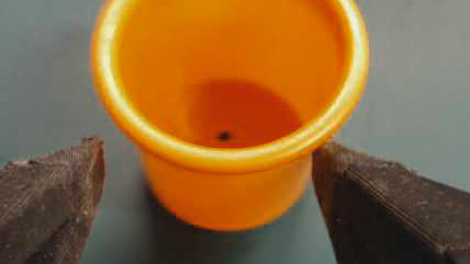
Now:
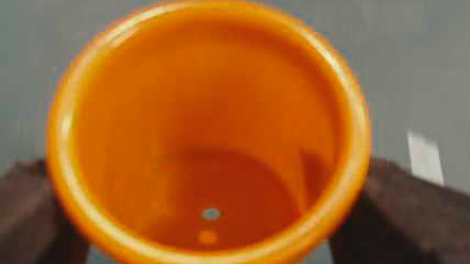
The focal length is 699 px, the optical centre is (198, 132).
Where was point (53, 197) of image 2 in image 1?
on the gripper
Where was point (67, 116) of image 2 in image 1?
moved
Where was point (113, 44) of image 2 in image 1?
moved
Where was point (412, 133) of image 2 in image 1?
out of view
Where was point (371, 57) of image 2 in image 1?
out of view
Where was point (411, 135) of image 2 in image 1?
out of view
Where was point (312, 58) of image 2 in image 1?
moved
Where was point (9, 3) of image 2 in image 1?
out of view
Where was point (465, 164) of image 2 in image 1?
out of view
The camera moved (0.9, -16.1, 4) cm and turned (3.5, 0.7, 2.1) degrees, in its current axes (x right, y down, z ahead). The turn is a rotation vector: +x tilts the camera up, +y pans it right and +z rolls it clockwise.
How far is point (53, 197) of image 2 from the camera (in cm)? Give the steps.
Match in image 1: it moves with the camera, so can't triangulate
Depth ≈ 11.4 cm
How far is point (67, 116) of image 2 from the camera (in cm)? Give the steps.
Match in image 1: it moved, so can't triangulate
Depth ≈ 11.9 cm
